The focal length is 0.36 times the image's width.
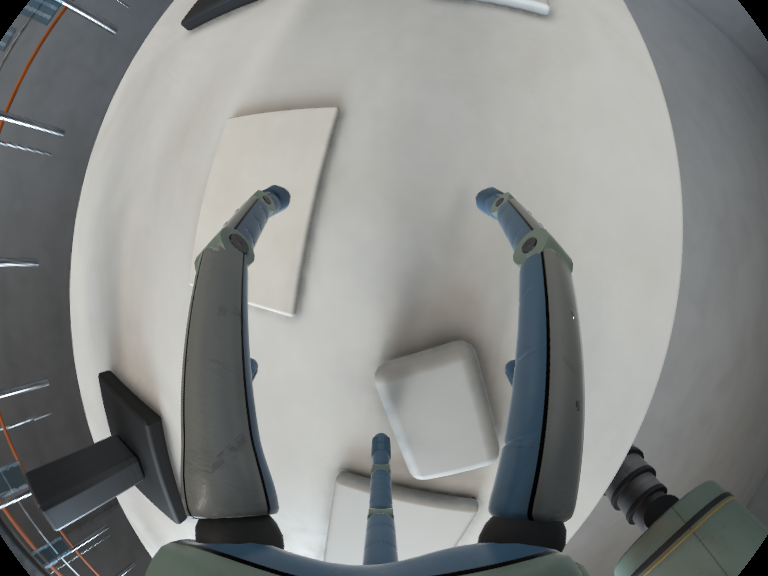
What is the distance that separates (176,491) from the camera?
0.32 meters

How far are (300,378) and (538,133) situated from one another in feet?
1.13

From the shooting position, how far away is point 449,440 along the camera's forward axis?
0.676ft

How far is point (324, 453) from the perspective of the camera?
262mm

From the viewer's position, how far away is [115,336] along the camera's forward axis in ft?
1.14

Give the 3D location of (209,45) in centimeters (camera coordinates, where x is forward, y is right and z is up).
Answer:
(29.0, -32.2, 44.7)

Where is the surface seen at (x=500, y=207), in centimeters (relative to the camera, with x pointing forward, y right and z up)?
(10.5, 4.9, 3.4)

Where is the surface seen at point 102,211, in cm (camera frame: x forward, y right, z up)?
(35.6, -61.3, 16.7)

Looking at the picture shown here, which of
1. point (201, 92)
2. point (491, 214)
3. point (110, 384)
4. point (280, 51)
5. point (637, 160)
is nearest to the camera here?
point (491, 214)

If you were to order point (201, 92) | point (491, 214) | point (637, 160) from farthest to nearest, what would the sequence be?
point (201, 92), point (637, 160), point (491, 214)

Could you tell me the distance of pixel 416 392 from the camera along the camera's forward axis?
210 mm

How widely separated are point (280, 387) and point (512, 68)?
0.43 meters

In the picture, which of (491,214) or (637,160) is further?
(637,160)

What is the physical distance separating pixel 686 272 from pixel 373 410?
1.58 m

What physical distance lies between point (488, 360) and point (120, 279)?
58.4 centimetres

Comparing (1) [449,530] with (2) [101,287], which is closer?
(1) [449,530]

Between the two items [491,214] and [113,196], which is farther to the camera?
[113,196]

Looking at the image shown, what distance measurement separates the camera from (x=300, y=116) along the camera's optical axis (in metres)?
0.24

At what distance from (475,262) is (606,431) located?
244 mm

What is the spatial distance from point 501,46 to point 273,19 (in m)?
0.35

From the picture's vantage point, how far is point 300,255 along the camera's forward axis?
248 mm

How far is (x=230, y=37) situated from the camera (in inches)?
11.02

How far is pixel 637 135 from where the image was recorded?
7.16 inches
